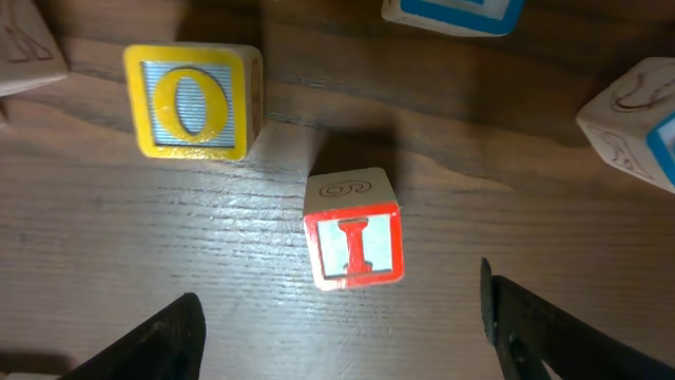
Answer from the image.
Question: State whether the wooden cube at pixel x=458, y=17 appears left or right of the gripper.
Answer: Right

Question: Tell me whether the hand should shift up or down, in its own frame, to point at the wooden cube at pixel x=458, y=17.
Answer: Up

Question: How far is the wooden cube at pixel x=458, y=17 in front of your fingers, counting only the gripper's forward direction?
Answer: 2 cm

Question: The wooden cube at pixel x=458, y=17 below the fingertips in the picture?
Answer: No

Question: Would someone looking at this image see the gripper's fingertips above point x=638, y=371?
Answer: Yes

